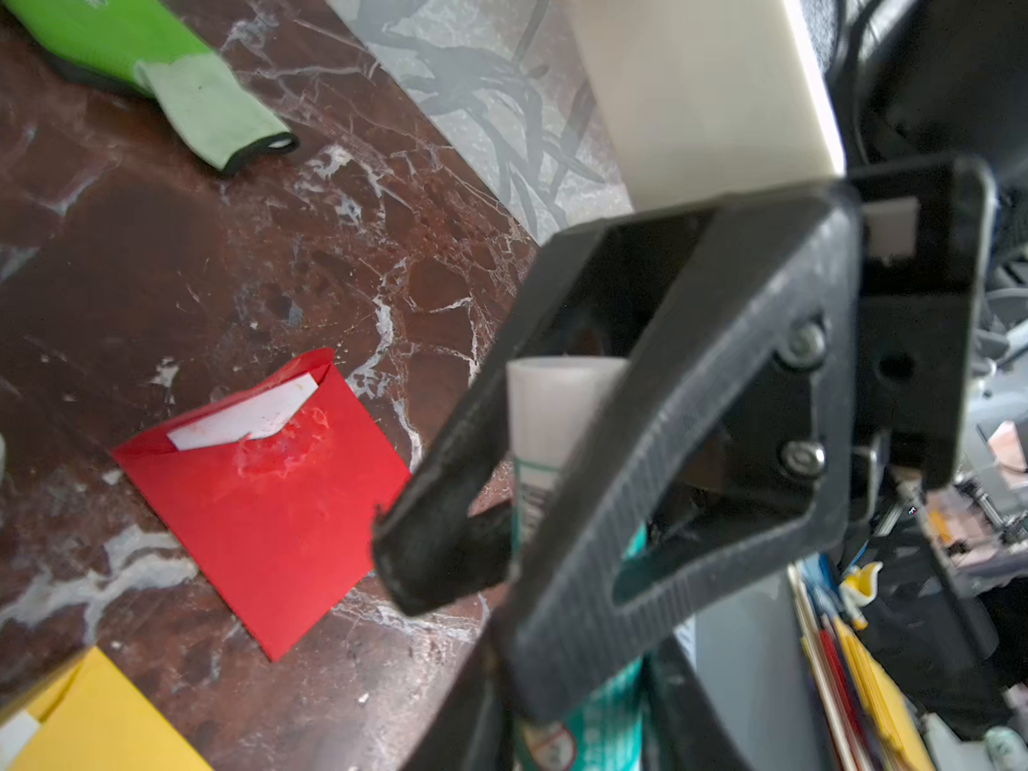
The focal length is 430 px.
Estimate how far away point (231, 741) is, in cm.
17.4
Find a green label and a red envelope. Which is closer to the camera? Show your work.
Green label: pixel (617, 717), depth ≈ 7.1 cm
Red envelope: pixel (265, 508), depth ≈ 21.4 cm
Comparison: 7.1 < 21.4
Answer: green label
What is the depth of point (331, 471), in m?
0.246
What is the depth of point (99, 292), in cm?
20.8
